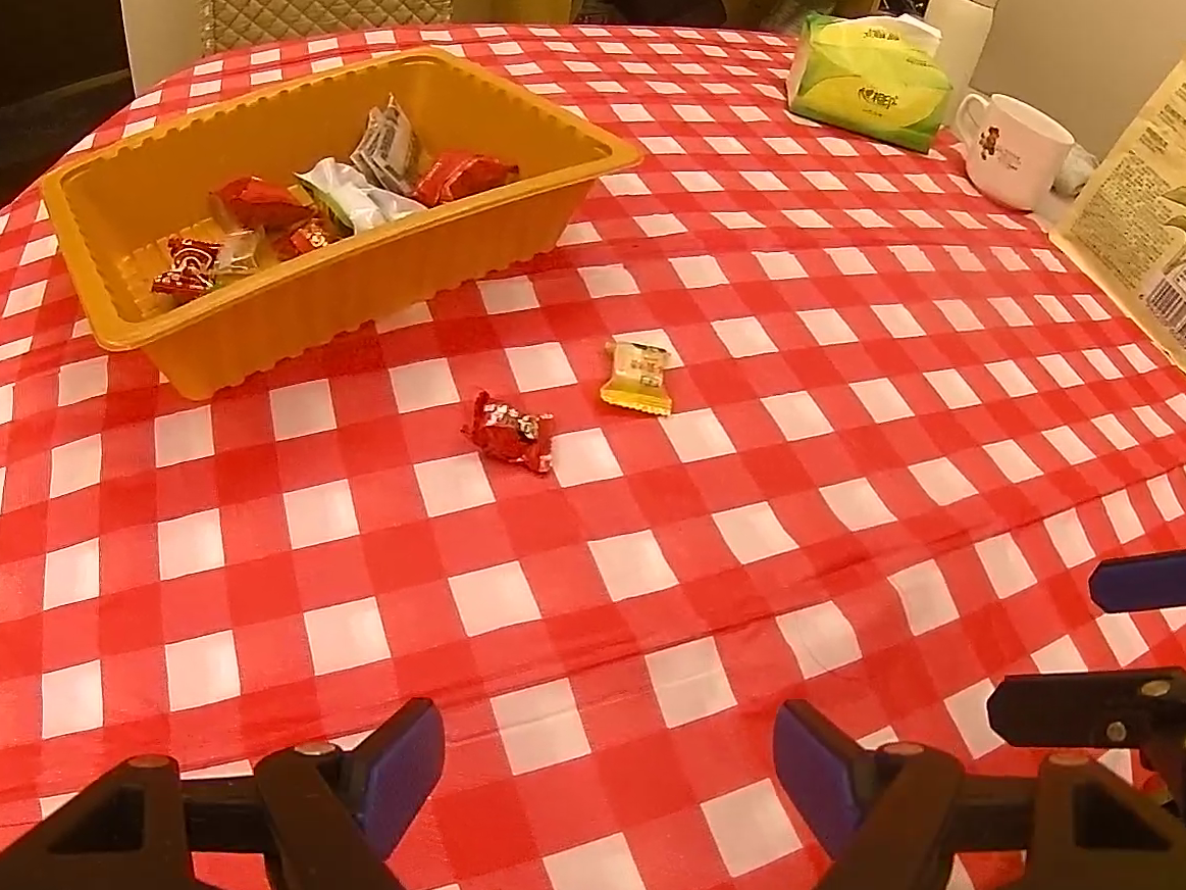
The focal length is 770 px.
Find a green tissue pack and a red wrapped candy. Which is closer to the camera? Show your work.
Green tissue pack: at (875, 87), depth ≈ 55.0 cm
Red wrapped candy: at (510, 431), depth ≈ 30.3 cm
Depths: 30.3 < 55.0
Closer to the camera: red wrapped candy
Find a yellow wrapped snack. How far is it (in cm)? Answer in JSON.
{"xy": [637, 376], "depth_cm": 34.0}
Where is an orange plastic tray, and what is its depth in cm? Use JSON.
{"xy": [466, 240], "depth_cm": 34.2}
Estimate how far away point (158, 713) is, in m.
0.228
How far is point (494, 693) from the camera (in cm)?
25.2
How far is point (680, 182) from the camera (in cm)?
47.8
